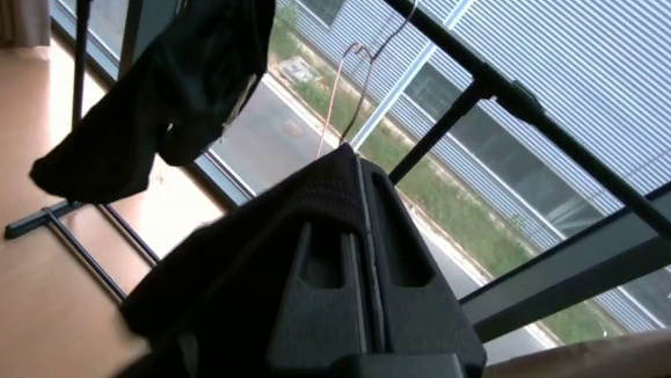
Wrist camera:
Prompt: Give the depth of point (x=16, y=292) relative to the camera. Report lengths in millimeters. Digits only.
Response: 1020

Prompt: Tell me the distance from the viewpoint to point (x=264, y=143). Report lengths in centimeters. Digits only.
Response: 123.4

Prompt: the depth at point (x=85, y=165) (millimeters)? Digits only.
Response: 624

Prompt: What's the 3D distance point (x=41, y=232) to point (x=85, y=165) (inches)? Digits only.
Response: 29.1

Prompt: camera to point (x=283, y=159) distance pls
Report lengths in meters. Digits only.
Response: 1.236

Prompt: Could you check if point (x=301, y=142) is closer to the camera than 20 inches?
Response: No

